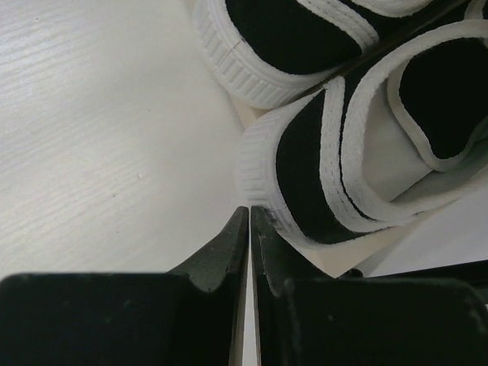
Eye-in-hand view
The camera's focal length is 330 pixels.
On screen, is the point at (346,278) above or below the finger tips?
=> below
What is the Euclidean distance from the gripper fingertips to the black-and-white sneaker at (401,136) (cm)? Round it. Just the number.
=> 9
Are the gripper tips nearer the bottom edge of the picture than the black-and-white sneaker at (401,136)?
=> yes
